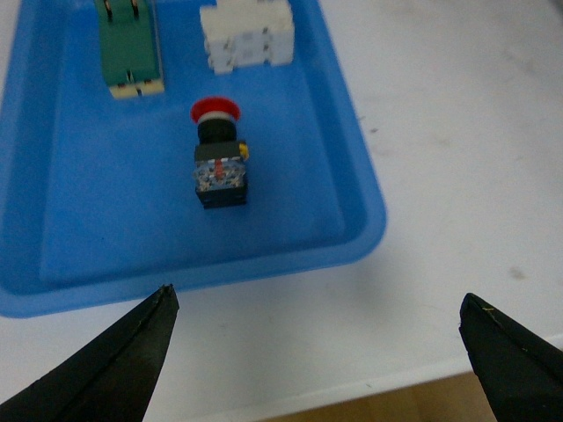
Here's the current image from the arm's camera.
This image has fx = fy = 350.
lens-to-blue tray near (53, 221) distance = 27.4 centimeters.
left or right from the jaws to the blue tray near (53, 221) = Left.
